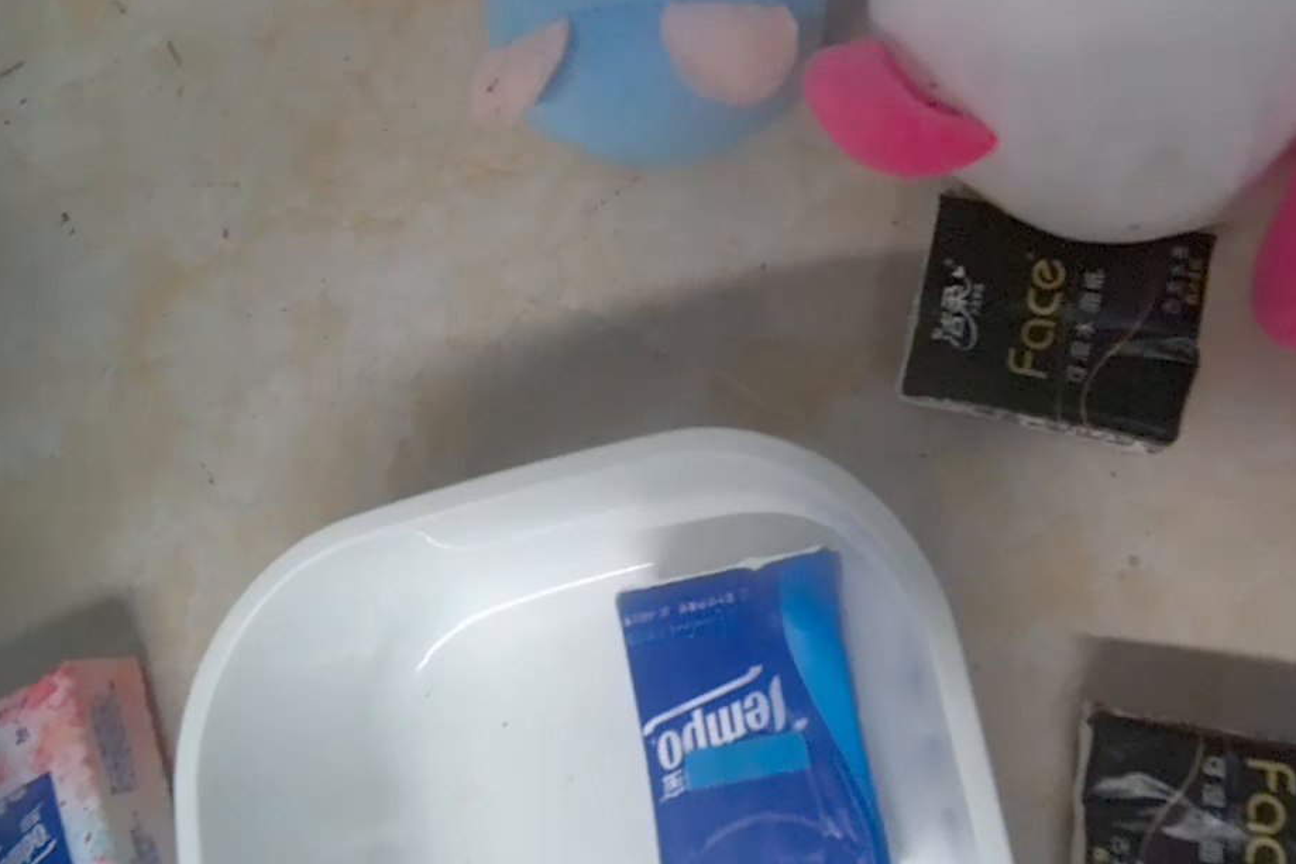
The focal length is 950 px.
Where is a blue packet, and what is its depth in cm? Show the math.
Pixel: (769, 818)
Opposite edges: (646, 764), (859, 729)
Apparent size = √((859 − 646)² + (764 − 729)²) = 216 px
True size ≈ 4.7 cm
Depth = focal length × true size ÷ apparent size = 950 × 4.7 ÷ 216 = 20.7 cm
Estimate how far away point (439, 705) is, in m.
0.254
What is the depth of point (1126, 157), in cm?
17.3
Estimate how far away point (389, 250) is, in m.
0.278
